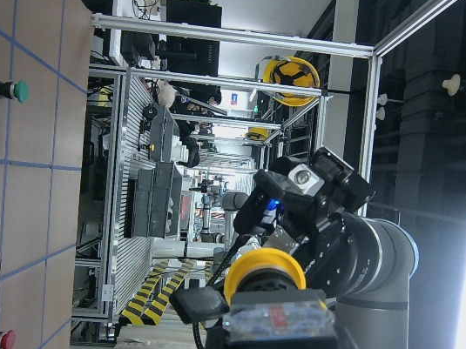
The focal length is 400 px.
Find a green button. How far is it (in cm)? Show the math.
Pixel: (22, 88)
Endpoints: (21, 80), (21, 102)
Apparent size = 102 - 80 = 22 px
True size: about 3.8 cm
Depth = focal length * true size / apparent size = 400 * 3.8 / 22 = 69.1 cm
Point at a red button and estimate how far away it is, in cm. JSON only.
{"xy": [9, 338], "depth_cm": 73.7}
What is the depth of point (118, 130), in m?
1.73
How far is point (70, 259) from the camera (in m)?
1.25
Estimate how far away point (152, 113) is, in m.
2.15
